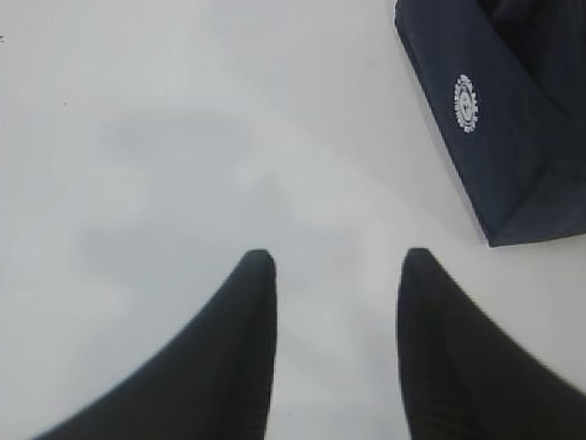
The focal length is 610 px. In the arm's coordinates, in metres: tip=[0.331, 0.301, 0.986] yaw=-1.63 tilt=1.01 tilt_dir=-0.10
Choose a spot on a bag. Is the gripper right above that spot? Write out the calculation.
Bag: at (572, 41)
Going straight down, the gripper lands: below the image
Gap right in the image ≈ 0.099 m
Gap up in the image ≈ 0.132 m
Image right, in the arm's axes = (cos(yaw), sin(yaw)) = (cos(-1.63), sin(-1.63)) = (-0.059, -0.998)
Image up, in the arm's axes = (-sin(yaw), cos(yaw)) = (0.998, -0.059)
Move = gap right · image right + gap up · image up = 0.099 · (-0.059, -0.998) + 0.132 · (0.998, -0.059) = (0.126, -0.107) m
Target = tip + move = (0.331, 0.301) + (0.126, -0.107) = (0.457, 0.194) m
Length of the move = √(0.126² + (-0.107)²) = 0.165 m
Lined up (within 0.02 m)? 0.165 ≥ 0.02, so no
